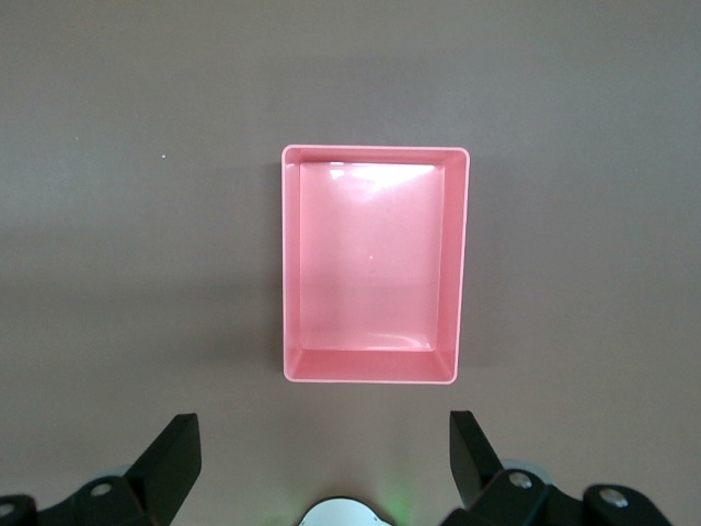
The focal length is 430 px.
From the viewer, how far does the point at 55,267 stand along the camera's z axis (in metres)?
0.668

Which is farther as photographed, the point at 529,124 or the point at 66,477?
the point at 66,477

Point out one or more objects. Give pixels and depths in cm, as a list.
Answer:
- pink bin [375, 151]: 56.9 cm

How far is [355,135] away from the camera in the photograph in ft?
2.072

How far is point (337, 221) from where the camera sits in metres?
0.654

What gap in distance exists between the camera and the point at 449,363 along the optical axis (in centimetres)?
61.5

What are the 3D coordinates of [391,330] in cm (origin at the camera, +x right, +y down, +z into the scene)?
(6.2, 10.5, 68.0)

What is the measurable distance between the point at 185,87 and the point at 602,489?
2.244ft

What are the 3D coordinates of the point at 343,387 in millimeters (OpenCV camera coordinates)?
(-16, 201, 696)

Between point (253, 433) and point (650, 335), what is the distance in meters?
0.669

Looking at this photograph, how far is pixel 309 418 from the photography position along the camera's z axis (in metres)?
0.705

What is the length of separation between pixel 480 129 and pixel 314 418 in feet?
1.729

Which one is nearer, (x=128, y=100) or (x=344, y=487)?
(x=128, y=100)

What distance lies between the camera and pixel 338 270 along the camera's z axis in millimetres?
666

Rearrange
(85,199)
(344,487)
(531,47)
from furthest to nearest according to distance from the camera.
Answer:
(344,487) > (85,199) > (531,47)

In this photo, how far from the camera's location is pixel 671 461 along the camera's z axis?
714 millimetres

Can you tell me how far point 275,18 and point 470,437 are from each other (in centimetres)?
64.5

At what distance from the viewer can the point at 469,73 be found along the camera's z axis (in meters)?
0.616
